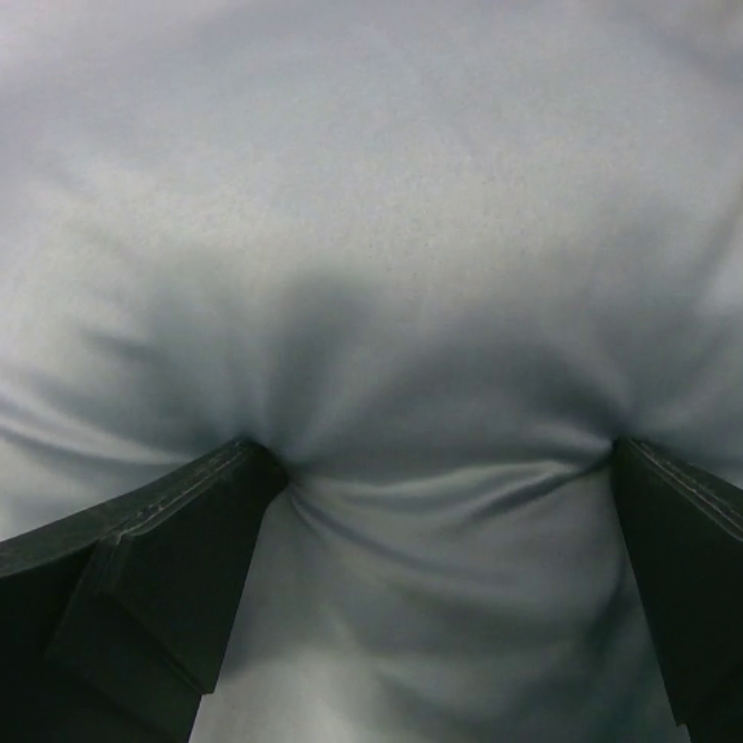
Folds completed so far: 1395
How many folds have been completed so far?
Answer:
1395 folds
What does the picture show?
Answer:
It shows a close-up of two dark gripper fingers pressing into soft, pale, wrinkled fabric.
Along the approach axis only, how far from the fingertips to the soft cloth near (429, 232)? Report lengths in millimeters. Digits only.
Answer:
21
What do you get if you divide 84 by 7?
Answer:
Dividing 84 by 7 gives 12.
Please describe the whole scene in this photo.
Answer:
Two dark gripper fingers reach in from the lower left and lower right and press into a pale grey or white fabric. The fabric fills the view, with creases and shadows spreading out from the fingertips. No other objects can be made out clearly.
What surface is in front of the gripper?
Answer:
It is a soft, pale grey or white fabric surface.
